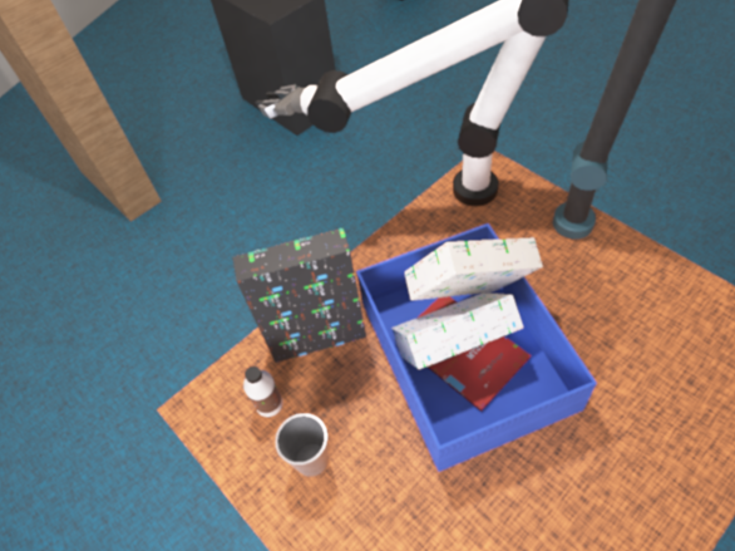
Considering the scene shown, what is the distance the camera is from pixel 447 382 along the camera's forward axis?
1.166 metres

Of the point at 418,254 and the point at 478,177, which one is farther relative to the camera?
the point at 478,177

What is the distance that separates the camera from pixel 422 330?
3.497 feet

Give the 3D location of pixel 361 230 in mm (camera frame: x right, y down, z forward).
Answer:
(-23, -191, 2499)

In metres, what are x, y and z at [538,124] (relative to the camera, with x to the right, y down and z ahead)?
(0.810, -0.711, 2.774)

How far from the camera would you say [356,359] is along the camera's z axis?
4.026 ft

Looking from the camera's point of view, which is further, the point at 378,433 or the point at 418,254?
the point at 418,254

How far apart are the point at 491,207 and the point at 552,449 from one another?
59.8cm

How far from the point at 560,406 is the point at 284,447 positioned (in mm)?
494

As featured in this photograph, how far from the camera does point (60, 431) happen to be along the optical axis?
2.095 metres

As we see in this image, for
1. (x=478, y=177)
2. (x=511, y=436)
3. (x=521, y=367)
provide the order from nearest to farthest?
(x=511, y=436) < (x=521, y=367) < (x=478, y=177)

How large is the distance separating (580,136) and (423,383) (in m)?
1.954

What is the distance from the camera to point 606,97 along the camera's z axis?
1067mm

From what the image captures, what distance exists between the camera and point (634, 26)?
0.950 meters

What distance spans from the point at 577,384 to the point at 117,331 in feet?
6.015

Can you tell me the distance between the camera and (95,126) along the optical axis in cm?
227.8

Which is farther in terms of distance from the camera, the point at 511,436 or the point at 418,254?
the point at 418,254

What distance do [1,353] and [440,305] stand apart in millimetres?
1901

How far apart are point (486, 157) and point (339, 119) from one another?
36.7cm

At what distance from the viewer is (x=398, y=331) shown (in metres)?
1.143

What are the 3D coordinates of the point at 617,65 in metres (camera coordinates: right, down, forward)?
(0.434, -0.363, 1.014)

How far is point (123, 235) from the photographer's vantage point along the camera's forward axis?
2.610m

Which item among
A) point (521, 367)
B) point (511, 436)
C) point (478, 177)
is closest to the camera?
point (511, 436)
